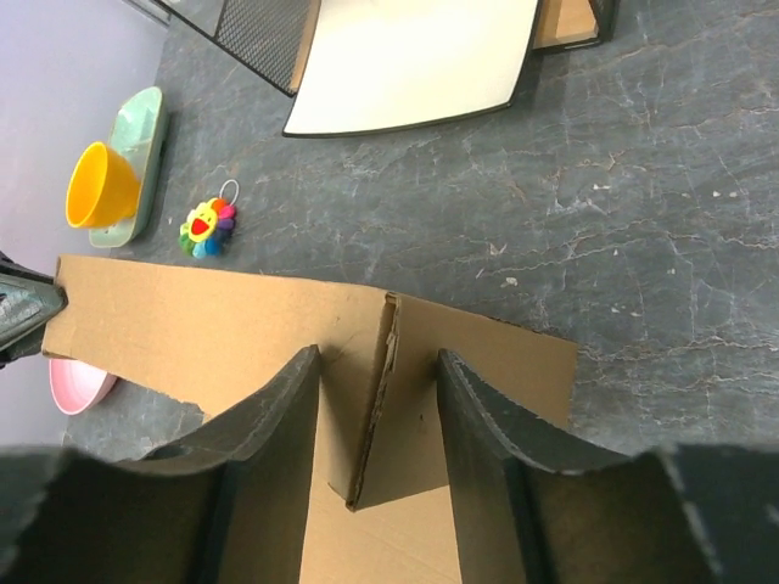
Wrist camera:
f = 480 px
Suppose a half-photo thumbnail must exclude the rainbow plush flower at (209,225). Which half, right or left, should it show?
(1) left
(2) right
2
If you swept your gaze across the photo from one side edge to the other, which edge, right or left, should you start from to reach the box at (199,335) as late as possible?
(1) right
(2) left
1
